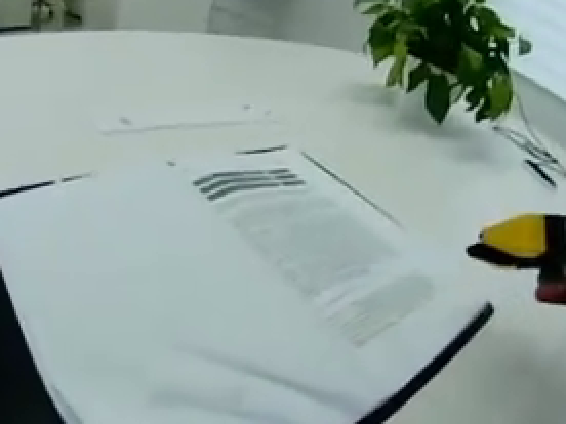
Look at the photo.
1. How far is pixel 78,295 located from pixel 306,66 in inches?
37.4
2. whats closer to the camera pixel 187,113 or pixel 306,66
pixel 187,113
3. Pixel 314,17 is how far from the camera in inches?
113.9
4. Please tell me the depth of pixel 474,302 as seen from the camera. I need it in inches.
14.7
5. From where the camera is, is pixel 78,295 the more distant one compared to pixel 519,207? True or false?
False
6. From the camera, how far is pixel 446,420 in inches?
10.4
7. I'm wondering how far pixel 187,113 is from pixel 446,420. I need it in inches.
19.1
